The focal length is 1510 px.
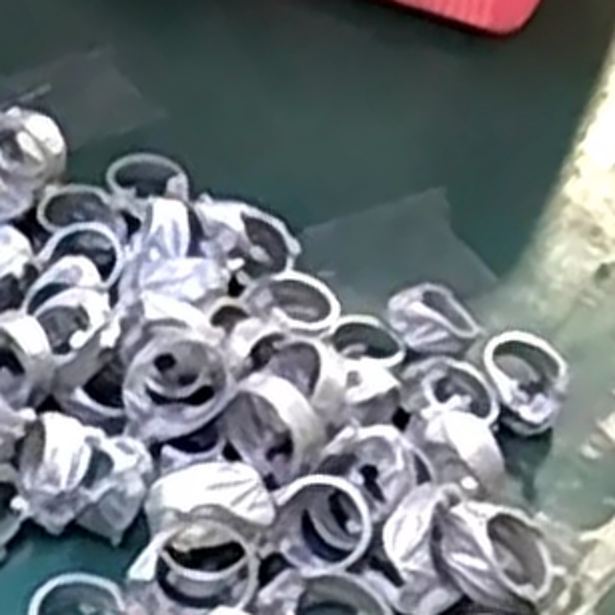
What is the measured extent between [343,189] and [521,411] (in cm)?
10.8

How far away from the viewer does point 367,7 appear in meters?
0.552

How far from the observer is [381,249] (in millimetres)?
462

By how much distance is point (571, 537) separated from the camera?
39.7 centimetres

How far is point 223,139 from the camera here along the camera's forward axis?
0.502m

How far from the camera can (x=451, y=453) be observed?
0.390 meters

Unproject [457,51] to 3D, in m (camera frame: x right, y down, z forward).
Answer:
(0.054, -0.093, 0.549)

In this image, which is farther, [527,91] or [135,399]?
[527,91]

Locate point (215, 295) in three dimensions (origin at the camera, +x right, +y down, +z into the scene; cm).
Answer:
(-2.5, -0.3, 40.7)

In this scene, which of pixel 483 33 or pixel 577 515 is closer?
pixel 577 515

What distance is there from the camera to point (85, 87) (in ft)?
1.640

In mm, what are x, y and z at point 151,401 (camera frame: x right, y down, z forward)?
(-40, 24, 387)

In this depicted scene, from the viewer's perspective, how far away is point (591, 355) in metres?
0.449

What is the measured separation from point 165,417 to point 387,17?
0.734 feet

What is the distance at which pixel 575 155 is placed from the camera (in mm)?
515

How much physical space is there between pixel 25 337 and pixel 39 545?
0.052m

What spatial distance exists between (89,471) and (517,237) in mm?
178

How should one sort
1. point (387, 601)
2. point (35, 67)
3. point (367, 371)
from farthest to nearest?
1. point (35, 67)
2. point (367, 371)
3. point (387, 601)

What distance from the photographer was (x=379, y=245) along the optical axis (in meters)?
0.463

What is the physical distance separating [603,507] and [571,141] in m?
0.157

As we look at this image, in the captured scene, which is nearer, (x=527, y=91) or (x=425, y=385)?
(x=425, y=385)

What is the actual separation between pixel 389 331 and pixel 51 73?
0.162 metres

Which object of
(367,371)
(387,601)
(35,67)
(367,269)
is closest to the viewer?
(387,601)
